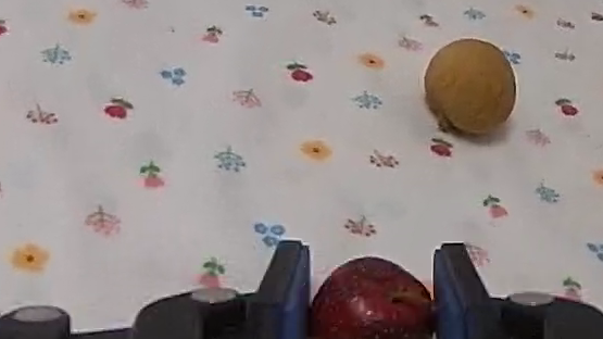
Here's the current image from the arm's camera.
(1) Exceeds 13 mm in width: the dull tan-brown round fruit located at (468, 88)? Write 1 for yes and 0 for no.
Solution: 1
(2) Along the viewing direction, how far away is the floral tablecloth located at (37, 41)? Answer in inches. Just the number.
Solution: 8.1
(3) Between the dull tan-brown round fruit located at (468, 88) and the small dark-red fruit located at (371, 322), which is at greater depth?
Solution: dull tan-brown round fruit
